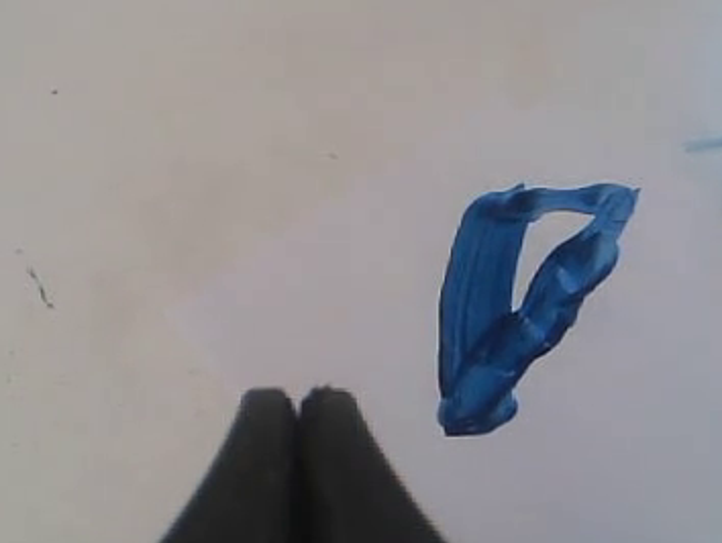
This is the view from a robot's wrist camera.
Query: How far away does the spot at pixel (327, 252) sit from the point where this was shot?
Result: The estimated depth of the spot at pixel (327, 252) from the camera is 442 mm.
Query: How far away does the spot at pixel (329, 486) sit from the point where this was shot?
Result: The estimated depth of the spot at pixel (329, 486) from the camera is 93 mm.
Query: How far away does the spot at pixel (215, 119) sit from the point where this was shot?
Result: The estimated depth of the spot at pixel (215, 119) from the camera is 507 mm.
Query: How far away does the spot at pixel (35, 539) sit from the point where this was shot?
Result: The estimated depth of the spot at pixel (35, 539) from the camera is 370 mm.
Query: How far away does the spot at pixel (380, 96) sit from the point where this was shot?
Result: The estimated depth of the spot at pixel (380, 96) from the camera is 504 mm.
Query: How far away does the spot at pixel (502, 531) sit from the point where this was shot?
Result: The estimated depth of the spot at pixel (502, 531) from the camera is 356 mm.
